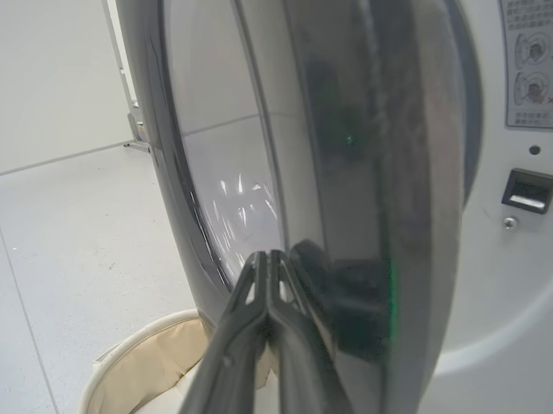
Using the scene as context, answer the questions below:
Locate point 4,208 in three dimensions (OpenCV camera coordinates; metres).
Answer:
(-1.150, 0.008, 1.327)

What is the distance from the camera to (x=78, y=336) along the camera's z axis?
28.51 inches

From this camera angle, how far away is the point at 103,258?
99.8cm

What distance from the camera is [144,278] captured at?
35.64 inches

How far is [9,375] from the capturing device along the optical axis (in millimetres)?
626

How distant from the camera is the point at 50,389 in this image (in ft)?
1.960

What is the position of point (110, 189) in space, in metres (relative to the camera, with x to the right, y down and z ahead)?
(-0.750, -0.077, 1.449)

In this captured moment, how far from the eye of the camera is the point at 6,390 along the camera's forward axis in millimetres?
597

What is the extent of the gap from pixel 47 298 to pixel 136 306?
0.262m

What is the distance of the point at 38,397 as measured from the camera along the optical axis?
583mm

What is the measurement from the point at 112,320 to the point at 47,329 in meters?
0.149

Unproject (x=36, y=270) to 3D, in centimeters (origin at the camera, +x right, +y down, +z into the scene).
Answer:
(-72.1, 19.2, 94.8)

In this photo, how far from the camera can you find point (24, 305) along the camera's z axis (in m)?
0.813

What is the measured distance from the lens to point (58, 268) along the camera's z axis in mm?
959

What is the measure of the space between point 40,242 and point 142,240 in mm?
361
